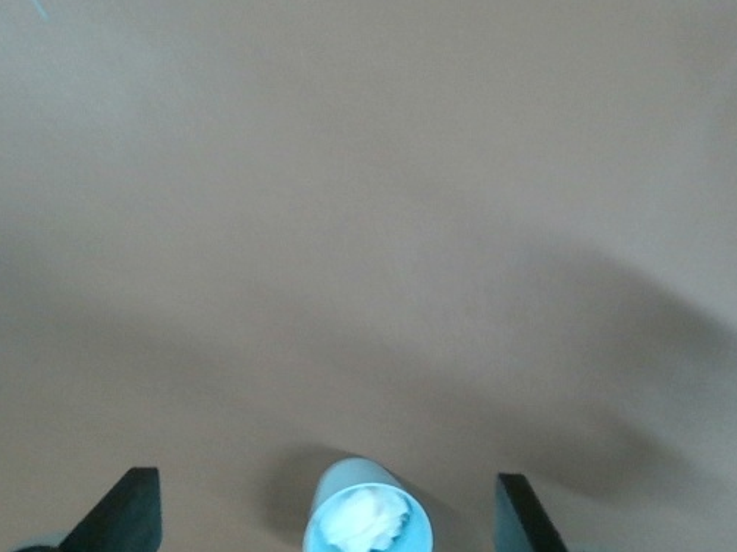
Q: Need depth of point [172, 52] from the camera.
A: 16 inches
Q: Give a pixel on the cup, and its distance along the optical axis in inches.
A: [369, 533], 15 inches
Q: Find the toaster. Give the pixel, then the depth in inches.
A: no toaster visible
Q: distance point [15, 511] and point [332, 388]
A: 9 inches
